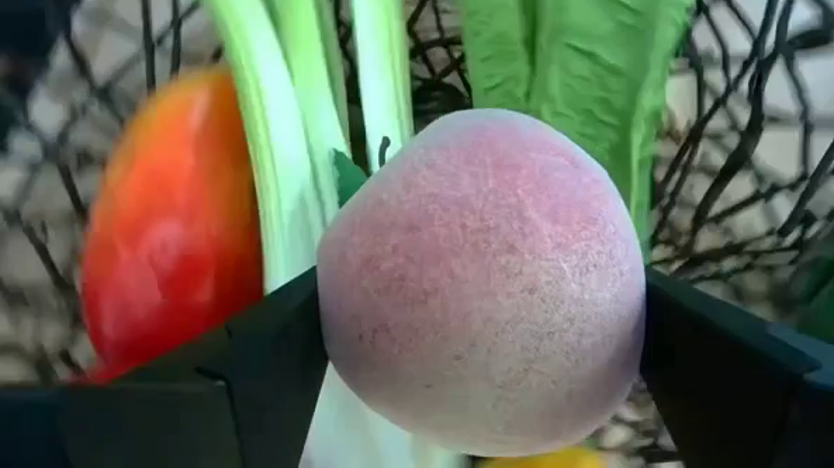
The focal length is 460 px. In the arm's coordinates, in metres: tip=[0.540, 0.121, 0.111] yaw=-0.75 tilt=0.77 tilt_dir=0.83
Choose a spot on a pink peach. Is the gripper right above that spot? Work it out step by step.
Pink peach: pixel (483, 280)
Where the gripper would land: (493, 294)
Error right in the image ~ -0.004 m
Error up in the image ~ -0.006 m (as if seen from straight overhead; perspective puts the point's pixel above the landing spot)
Image right, in the arm's axes = (cos(yaw), sin(yaw)) = (cos(-0.75), sin(-0.75)) = (0.732, -0.682)
Image up, in the arm's axes = (-sin(yaw), cos(yaw)) = (0.682, 0.732)
Move = error right * image right + error up * image up = -0.004 * (0.732, -0.682) + (-0.006) * (0.682, 0.732) = (-0.007, -0.002) m
New position = tip + move = (0.540, 0.121) + (-0.007, -0.002) = (0.533, 0.119) m
Distance to move = sqrt((-0.007)**2 + (-0.002)**2) = 0.007 m
Lined up (within 0.02 m)? 0.007 < 0.02, so yes
